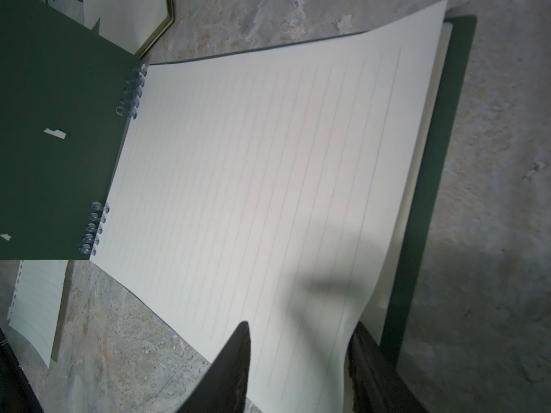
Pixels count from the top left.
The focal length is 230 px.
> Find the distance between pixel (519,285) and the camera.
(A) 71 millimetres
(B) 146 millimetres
A
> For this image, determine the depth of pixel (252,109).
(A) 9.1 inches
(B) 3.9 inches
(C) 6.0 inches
C
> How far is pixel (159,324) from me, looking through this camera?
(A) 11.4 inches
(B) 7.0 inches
B
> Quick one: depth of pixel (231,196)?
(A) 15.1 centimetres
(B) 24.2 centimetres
A
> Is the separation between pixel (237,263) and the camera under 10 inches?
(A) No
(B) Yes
B
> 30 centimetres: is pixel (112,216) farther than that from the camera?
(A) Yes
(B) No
B
